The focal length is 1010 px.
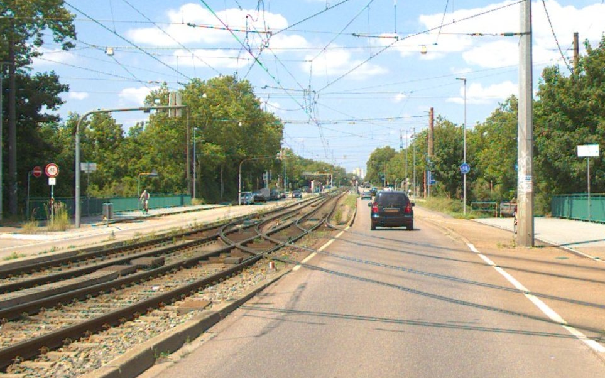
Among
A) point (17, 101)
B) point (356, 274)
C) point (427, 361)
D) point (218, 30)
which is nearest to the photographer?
point (427, 361)

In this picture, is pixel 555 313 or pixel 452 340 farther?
pixel 555 313

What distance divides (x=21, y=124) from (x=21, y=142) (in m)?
1.28

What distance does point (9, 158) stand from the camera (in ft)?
208

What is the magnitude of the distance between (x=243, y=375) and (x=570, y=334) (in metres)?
4.13

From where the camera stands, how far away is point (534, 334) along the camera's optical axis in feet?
35.5

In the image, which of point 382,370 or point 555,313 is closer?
point 382,370

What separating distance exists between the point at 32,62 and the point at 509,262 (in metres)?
50.3

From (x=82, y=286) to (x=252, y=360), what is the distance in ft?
32.0

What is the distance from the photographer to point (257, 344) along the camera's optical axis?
10.3 meters

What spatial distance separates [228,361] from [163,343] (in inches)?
31.3

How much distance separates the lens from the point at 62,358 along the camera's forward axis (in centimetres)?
1013

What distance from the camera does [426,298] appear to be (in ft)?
48.2

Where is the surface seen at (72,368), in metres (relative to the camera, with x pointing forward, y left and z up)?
(8.68, 1.88, -1.42)

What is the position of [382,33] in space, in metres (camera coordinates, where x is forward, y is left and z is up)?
(27.27, -2.15, 3.99)

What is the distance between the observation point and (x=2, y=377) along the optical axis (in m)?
9.10

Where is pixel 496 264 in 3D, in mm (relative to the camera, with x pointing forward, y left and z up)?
(20705, -4004, -1490)

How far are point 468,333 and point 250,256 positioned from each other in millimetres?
16794

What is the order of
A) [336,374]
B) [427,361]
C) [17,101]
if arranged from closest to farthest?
1. [336,374]
2. [427,361]
3. [17,101]

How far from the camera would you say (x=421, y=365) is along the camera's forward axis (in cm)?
897

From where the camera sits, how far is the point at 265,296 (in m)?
15.2

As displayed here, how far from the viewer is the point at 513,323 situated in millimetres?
11773

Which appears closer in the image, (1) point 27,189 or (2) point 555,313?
(2) point 555,313
